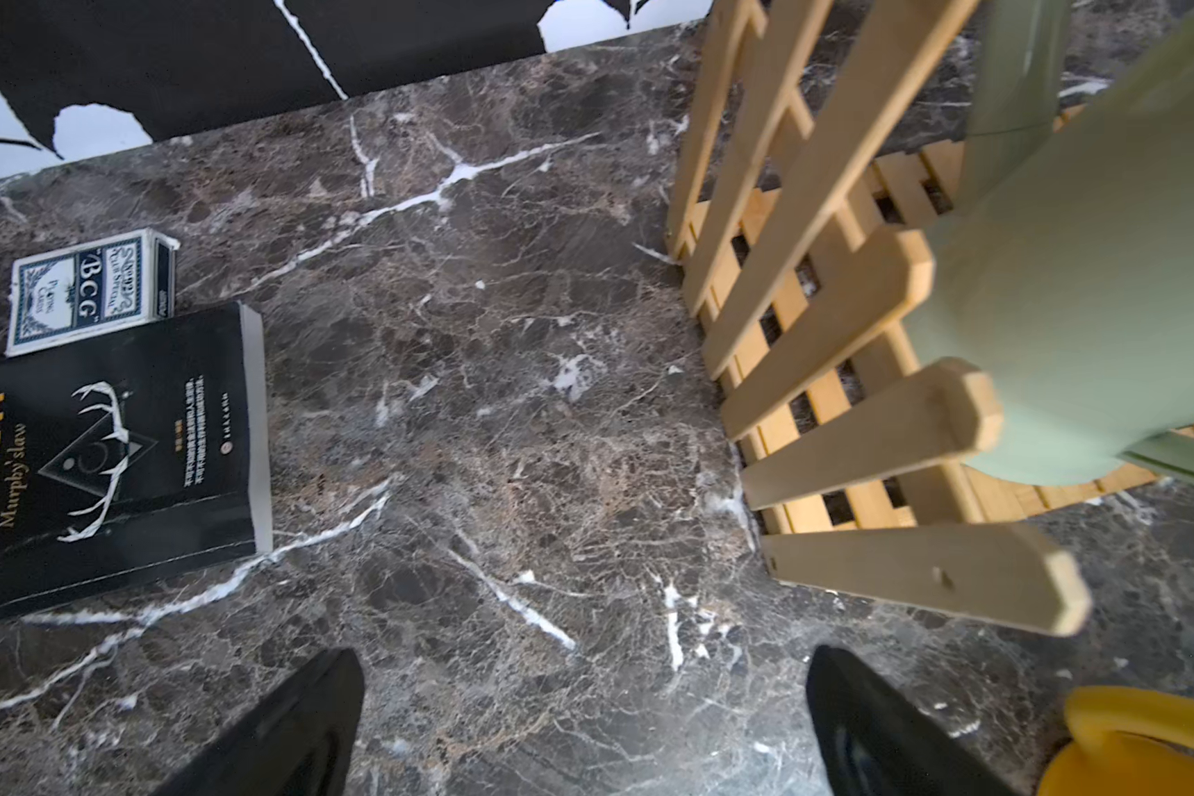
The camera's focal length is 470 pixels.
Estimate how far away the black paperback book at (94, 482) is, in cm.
28.1
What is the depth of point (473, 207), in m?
0.324
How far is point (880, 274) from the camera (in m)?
0.121
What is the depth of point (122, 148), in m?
0.356
